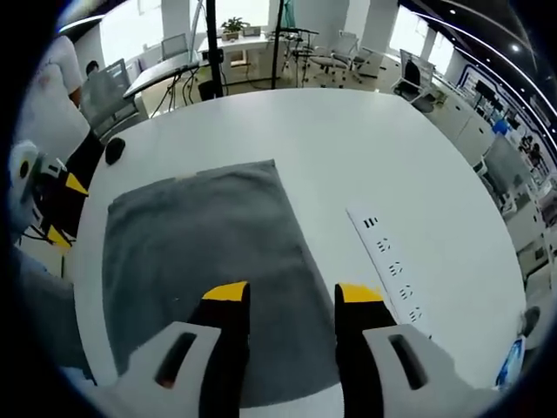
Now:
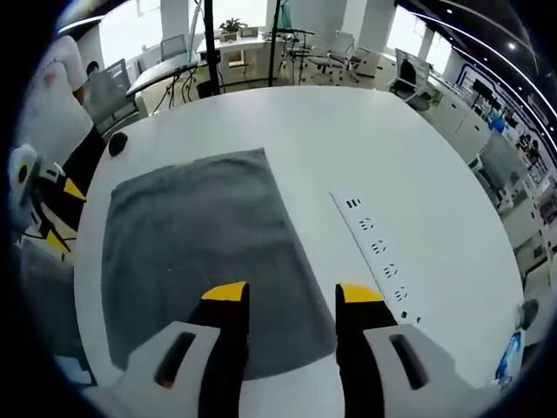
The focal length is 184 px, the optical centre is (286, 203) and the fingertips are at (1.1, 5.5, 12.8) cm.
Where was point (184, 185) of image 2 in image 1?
[186, 200]
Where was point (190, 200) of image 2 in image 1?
[194, 218]
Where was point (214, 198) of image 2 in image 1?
[220, 216]
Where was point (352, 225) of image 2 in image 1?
[369, 245]
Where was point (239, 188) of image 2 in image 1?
[247, 206]
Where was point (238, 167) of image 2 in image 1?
[245, 182]
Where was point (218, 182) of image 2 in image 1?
[224, 198]
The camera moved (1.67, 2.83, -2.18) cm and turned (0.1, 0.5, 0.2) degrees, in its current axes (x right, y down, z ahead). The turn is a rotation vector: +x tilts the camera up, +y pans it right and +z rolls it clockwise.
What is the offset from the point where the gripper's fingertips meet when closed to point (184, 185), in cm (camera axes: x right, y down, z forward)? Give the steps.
Match in image 1: (186, 200)
Lens distortion: too large to triangulate
Depth by eye ≈ 28.5 cm
Right of the camera ≈ -18.0 cm
Down from the camera ≈ -3.2 cm
From the fingertips = (right, down, depth) - fingertips = (-18.0, -3.2, 28.5) - (1.1, 5.5, 12.8) = (-19.1, -8.7, 15.7) cm
Between the fingers? no
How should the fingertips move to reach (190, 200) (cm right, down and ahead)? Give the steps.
Match in image 1: (194, 218)
Lens distortion: too large to triangulate
Depth by eye ≈ 26.9 cm
Right of the camera ≈ -15.7 cm
Down from the camera ≈ -0.4 cm
From the fingertips = (right, down, depth) - fingertips = (-15.7, -0.4, 26.9) - (1.1, 5.5, 12.8) = (-16.8, -5.9, 14.1) cm
Between the fingers? no
